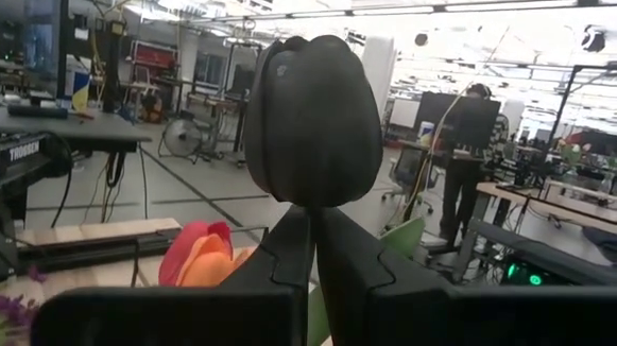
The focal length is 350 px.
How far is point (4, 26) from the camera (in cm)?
285.7
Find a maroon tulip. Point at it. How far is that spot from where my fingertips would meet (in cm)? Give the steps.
Where the fingertips would meet: pixel (311, 215), depth ≈ 10.9 cm
Maroon tulip: pixel (311, 118), depth ≈ 9.0 cm
Ahead = object depth - fingertip depth = 9.0 - 10.9 = -1.9 cm
Right of the fingertips ≈ -0.2 cm
Down from the fingertips ≈ -2.8 cm
Distance = √(ahead² + right² + down²) = √((-1.9)² + (-0.2)² + (-2.8)²) = 3.4 cm
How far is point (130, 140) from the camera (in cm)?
115.3
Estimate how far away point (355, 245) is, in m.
0.075
